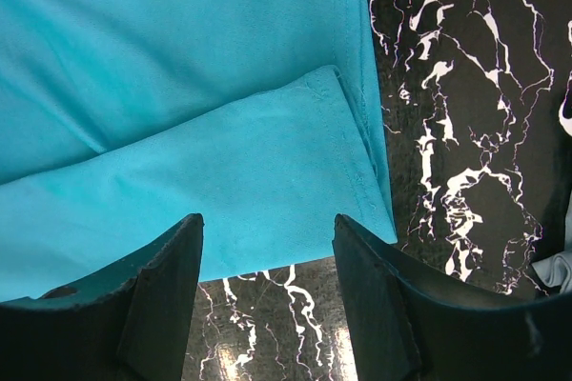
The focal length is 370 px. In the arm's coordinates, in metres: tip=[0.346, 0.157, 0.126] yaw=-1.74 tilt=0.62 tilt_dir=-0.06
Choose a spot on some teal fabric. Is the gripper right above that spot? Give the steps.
Teal fabric: pixel (117, 59)
Spot straight below the gripper: (280, 165)
Offset right in the picture ≈ -0.105 m
Offset up in the picture ≈ 0.069 m
Picture right, in the arm's axes = (cos(yaw), sin(yaw)) = (cos(-1.74), sin(-1.74)) = (-0.168, -0.986)
Picture up, in the arm's axes = (-sin(yaw), cos(yaw)) = (0.986, -0.168)
Move = offset right × picture right + offset up × picture up = -0.105 × (-0.168, -0.986) + 0.069 × (0.986, -0.168) = (0.086, 0.092) m
Goal = tip + move = (0.346, 0.157) + (0.086, 0.092) = (0.432, 0.249) m
Length of the move = √(0.086² + 0.092²) = 0.126 m
Lined up (within 0.02 m)? 0.126 ≥ 0.02, so no
